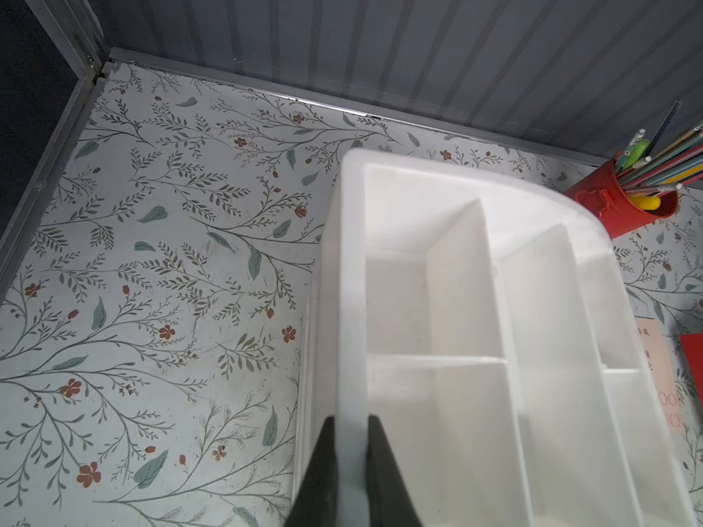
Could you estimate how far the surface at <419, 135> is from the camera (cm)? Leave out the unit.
48.1
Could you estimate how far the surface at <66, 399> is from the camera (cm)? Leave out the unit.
27.8
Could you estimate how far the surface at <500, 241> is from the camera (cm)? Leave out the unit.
18.2
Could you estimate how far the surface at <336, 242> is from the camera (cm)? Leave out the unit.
10.7
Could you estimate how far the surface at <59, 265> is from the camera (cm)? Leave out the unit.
31.2
